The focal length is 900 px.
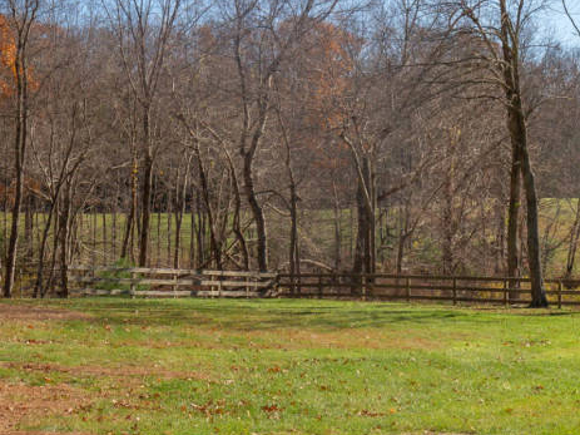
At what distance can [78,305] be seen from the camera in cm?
2531

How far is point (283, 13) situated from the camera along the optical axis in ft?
121

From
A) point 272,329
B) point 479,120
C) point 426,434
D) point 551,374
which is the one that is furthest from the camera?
point 479,120

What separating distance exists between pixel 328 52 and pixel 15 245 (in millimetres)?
14085

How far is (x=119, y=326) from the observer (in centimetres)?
2047

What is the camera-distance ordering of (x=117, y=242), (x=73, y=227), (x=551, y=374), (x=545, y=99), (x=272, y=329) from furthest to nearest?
(x=117, y=242) → (x=73, y=227) → (x=545, y=99) → (x=272, y=329) → (x=551, y=374)

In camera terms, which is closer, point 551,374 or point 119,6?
point 551,374

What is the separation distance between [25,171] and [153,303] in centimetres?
1792

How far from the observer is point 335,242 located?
4960 cm

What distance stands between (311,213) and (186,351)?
37.1m

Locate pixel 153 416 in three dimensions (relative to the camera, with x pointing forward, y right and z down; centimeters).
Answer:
(1159, -157, 240)

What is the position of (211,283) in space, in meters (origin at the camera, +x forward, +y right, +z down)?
(32.46, -2.54, 2.26)

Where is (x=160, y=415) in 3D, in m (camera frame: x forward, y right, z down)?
(11.65, -1.49, 2.40)

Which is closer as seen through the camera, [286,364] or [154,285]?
[286,364]

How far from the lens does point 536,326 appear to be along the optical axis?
20.7 metres

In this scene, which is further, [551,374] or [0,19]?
[0,19]

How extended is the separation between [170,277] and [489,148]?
41.1ft

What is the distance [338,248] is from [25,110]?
1697cm

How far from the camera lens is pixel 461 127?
36.4 m

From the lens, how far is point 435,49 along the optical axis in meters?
25.6

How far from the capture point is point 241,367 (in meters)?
15.0

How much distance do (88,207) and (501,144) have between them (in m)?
24.8

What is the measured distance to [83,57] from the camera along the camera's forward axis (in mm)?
41191
